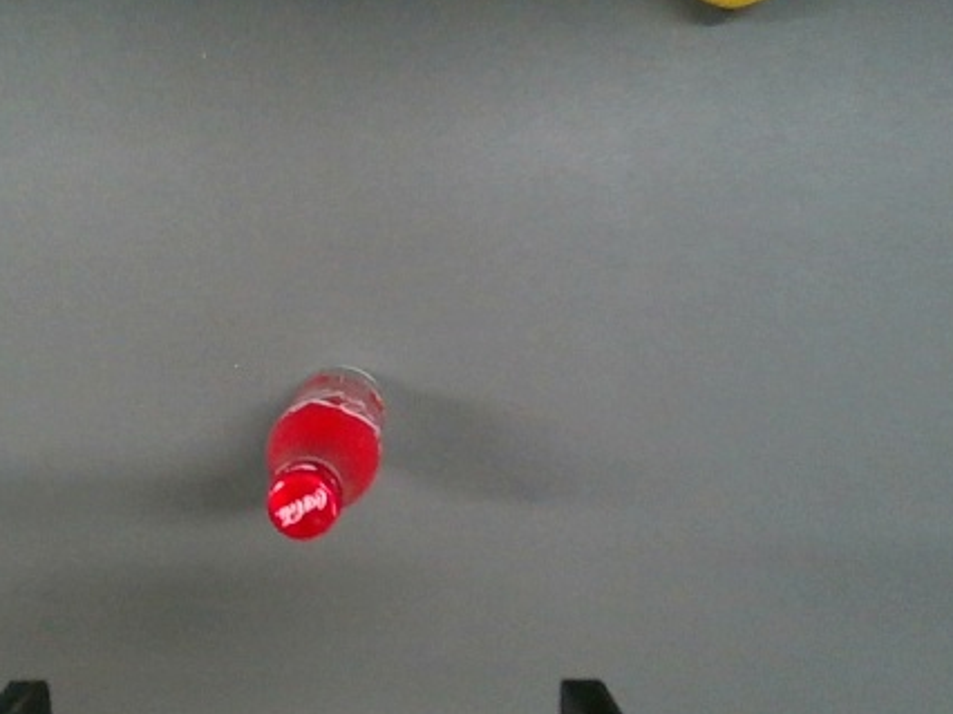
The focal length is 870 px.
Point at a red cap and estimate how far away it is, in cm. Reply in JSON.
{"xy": [303, 500], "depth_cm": 32.0}
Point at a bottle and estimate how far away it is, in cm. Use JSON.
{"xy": [323, 453], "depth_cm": 35.0}
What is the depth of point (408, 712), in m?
0.525
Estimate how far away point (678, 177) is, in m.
0.461
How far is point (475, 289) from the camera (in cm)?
47.8
